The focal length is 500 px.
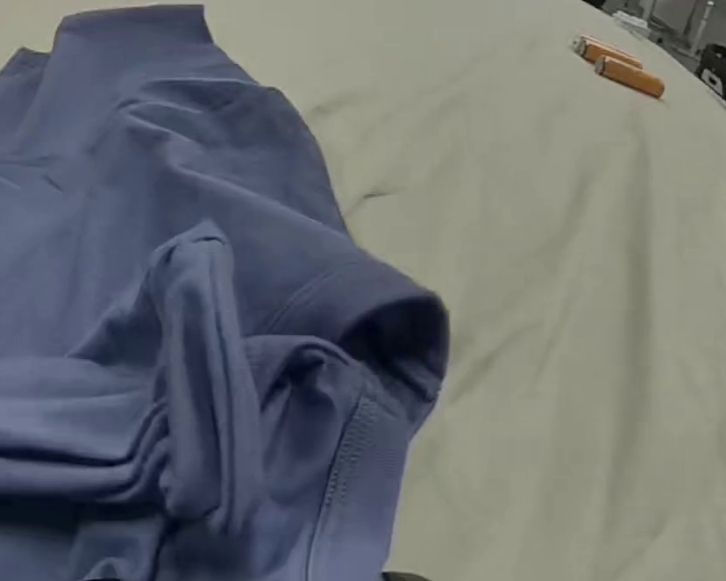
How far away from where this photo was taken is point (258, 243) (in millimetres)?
133

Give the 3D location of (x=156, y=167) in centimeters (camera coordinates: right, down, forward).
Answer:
(-7.9, -5.1, 18.2)

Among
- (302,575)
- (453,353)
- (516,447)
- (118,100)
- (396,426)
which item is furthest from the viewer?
(118,100)

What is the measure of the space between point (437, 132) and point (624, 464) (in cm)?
18.8

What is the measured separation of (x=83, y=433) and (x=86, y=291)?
7.5 centimetres

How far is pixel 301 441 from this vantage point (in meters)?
0.099

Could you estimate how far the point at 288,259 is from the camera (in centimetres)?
12.9

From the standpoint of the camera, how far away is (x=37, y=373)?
103 mm

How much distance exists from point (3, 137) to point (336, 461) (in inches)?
9.70

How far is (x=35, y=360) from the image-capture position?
107 millimetres

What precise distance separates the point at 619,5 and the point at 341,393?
6223 millimetres

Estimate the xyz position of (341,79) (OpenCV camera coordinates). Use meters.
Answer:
(-0.009, -0.133, 0.299)

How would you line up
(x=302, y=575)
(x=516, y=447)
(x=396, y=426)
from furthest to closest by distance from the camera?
1. (x=516, y=447)
2. (x=396, y=426)
3. (x=302, y=575)

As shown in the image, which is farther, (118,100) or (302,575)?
(118,100)

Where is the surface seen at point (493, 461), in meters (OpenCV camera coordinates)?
(0.039, 0.047, 0.135)

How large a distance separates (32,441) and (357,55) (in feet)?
1.069

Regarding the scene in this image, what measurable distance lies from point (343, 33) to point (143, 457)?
372 mm

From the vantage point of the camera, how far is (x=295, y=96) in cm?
27.6

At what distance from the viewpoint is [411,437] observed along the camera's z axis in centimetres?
13.1

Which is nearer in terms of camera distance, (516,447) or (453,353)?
(516,447)

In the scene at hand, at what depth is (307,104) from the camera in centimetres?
26.9

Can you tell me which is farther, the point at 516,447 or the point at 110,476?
the point at 516,447

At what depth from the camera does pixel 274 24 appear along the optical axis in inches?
14.88
